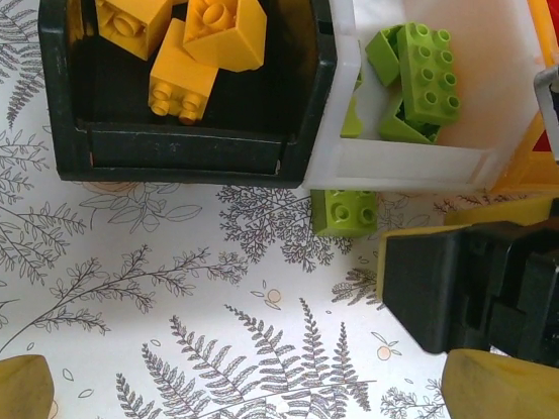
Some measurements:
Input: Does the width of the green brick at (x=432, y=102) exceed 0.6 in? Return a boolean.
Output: True
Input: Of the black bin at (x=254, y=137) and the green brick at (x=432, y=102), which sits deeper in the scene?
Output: green brick
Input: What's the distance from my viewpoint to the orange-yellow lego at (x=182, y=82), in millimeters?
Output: 200
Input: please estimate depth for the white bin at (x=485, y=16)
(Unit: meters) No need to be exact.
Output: 0.23
